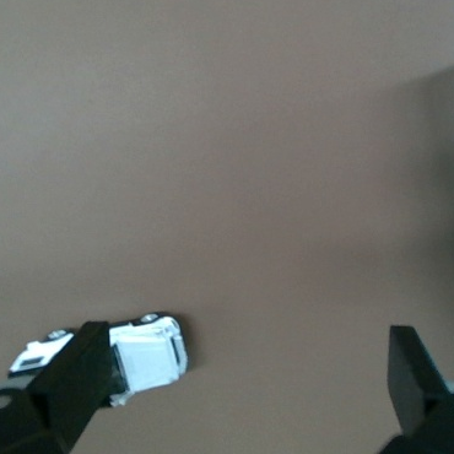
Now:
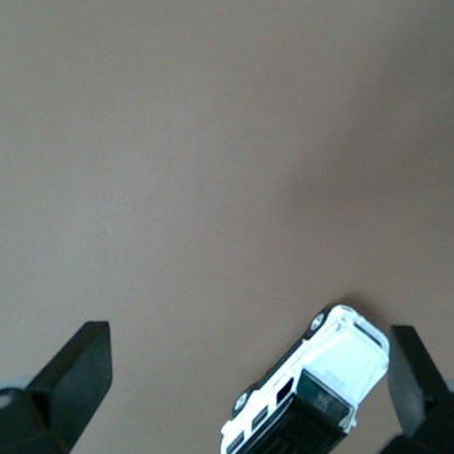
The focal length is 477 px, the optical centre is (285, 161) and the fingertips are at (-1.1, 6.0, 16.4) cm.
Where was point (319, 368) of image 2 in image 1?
[126, 350]
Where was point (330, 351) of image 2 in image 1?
[141, 344]
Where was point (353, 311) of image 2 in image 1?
[178, 328]
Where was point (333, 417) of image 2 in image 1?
[110, 388]
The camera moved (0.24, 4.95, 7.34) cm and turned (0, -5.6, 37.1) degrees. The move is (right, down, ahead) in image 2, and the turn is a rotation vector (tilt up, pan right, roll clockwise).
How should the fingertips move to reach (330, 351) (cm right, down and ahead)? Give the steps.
Same point in image 1: (141, 344)
Lens distortion: small
Without the rotation = (141, 344) rotated by (0, 5.6, -37.1) degrees = (324, 377)
Shift in y = 377 - 351 = 26 px
Pixels from centre = 377 - 161 = 216 px
Depth = (focal length × move down - pixels from centre × move ahead) / shift = (477 × 4.95 - 216 × 7.34) / 26 = (2361.15 - 1585.44) / 26 = 775.71 / 26 = 29.8 cm
Right of the camera = (x - centre x) × depth / focal length = (330 - 285) × 29.8 / 477 = 2.8 cm
Down from the camera = (y - centre y) × depth / focal length = (351 - 161) × 29.8 / 477 = 11.9 cm
From the fingertips = (right, down, depth) - fingertips = (2.8, 11.9, 29.8) - (-1.1, 6.0, 16.4) = (3.9, 5.9, 13.4) cm
Is that point where the fingertips would close? no
